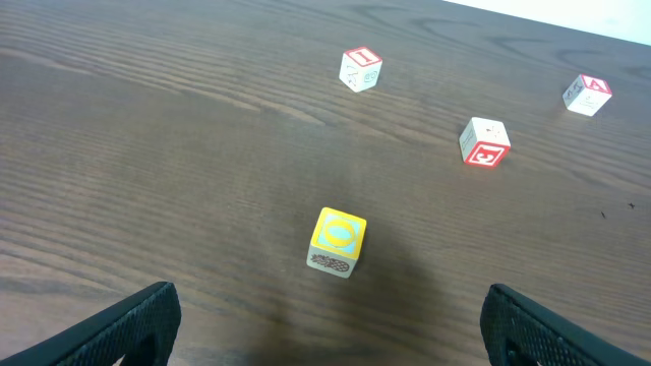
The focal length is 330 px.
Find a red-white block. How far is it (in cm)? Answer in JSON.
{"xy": [483, 141], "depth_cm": 28.0}
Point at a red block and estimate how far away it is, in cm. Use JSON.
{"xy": [360, 69], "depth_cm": 32.3}
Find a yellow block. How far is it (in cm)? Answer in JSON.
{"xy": [337, 242], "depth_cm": 20.1}
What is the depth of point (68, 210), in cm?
22.2
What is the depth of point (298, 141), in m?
0.289
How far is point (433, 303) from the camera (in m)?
0.217
